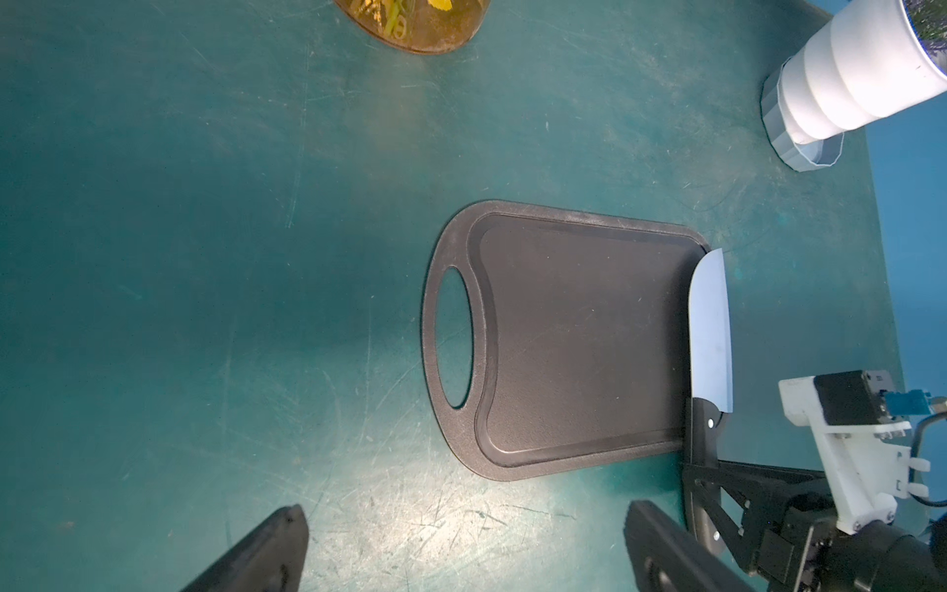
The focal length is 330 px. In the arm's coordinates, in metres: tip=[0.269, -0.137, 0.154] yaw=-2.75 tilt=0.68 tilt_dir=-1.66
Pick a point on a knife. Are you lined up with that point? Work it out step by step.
Knife: pixel (710, 333)
Where the gripper would land if lowered straight down: (396, 416)
Gap right in the image ≈ 0.299 m
Gap up in the image ≈ 0.057 m
Image right, in the arm's axes = (cos(yaw), sin(yaw)) = (cos(-2.75), sin(-2.75)) = (-0.924, -0.382)
Image up, in the arm's axes = (-sin(yaw), cos(yaw)) = (0.382, -0.924)
Move = gap right × image right + gap up × image up = 0.299 × (-0.924, -0.382) + 0.057 × (0.382, -0.924) = (-0.255, -0.167) m
Target = tip + move = (0.269, -0.137) + (-0.255, -0.167) = (0.014, -0.304) m
Length of the move = √((-0.255)² + (-0.167)²) = 0.305 m
Lined up (within 0.02 m)? 0.305 ≥ 0.02, so no
